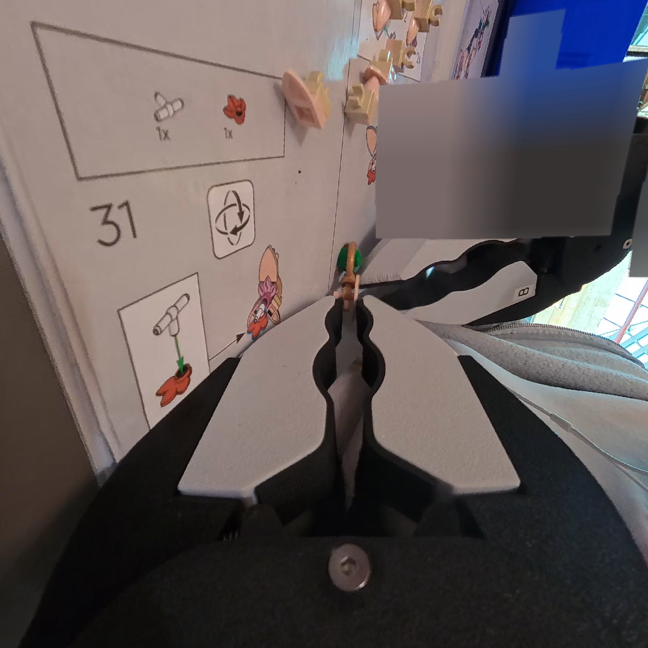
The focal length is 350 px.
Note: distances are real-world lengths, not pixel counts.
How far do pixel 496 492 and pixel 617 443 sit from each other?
214 millimetres

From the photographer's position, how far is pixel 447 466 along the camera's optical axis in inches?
2.57

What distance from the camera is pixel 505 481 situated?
6.2cm

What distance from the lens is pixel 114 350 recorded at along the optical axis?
0.07 meters

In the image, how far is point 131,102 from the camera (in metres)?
0.06

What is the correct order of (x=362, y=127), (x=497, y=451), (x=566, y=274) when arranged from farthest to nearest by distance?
(x=566, y=274)
(x=362, y=127)
(x=497, y=451)

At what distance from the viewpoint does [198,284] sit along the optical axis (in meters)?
0.08

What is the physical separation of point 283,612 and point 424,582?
1.9cm

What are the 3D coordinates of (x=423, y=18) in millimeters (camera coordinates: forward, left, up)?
(137, -40, 121)

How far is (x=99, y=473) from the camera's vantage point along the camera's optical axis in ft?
0.24

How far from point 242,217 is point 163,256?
0.077ft

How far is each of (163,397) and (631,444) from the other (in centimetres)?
26.3

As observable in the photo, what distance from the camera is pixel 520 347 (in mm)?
260

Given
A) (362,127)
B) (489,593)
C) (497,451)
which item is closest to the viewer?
(489,593)

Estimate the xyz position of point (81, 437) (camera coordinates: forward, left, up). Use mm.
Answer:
(68, 44, -21)

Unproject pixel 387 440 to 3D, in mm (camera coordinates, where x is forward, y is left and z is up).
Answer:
(71, -13, -24)

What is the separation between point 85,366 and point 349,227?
10.9cm

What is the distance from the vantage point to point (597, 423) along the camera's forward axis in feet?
0.70

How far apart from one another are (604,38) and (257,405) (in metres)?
0.42

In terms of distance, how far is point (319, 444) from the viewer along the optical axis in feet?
0.23

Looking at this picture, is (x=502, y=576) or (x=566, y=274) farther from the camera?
(x=566, y=274)

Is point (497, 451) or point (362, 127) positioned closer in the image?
point (497, 451)

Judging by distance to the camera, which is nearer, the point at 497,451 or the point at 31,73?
the point at 31,73
